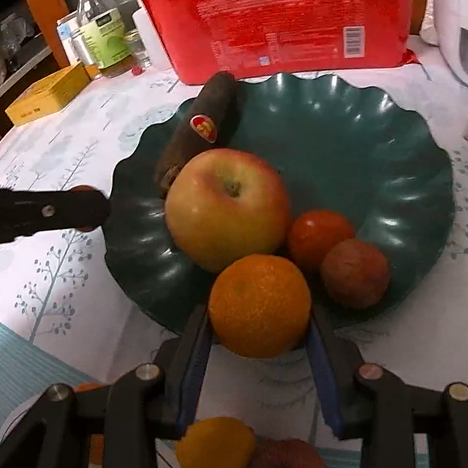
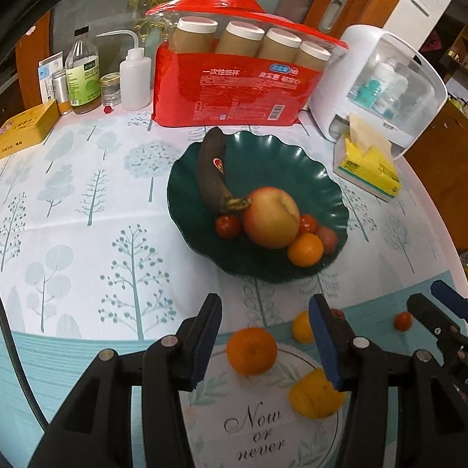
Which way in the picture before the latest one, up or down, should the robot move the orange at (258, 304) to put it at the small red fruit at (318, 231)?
up
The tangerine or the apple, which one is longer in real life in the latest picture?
the apple
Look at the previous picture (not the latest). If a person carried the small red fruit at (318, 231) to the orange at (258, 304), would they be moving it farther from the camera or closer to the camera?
closer
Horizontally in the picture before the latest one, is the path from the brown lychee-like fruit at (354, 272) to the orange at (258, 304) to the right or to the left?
left
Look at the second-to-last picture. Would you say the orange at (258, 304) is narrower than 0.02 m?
no
